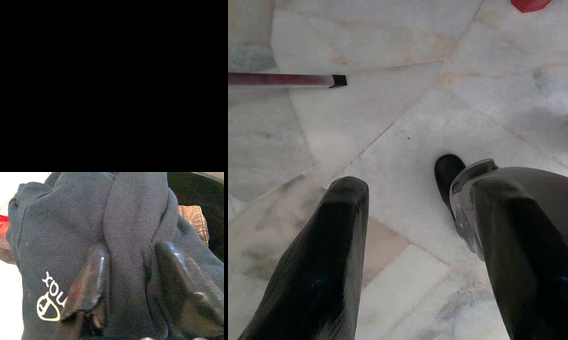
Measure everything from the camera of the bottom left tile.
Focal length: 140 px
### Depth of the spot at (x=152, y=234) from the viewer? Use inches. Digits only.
3.9

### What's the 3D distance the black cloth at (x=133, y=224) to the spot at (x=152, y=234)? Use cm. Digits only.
1.5

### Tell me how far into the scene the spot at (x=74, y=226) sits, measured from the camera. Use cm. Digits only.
11.0

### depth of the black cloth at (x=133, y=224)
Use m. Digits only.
0.097

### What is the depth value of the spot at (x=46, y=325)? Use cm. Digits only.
10.3

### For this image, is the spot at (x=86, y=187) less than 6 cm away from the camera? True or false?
false

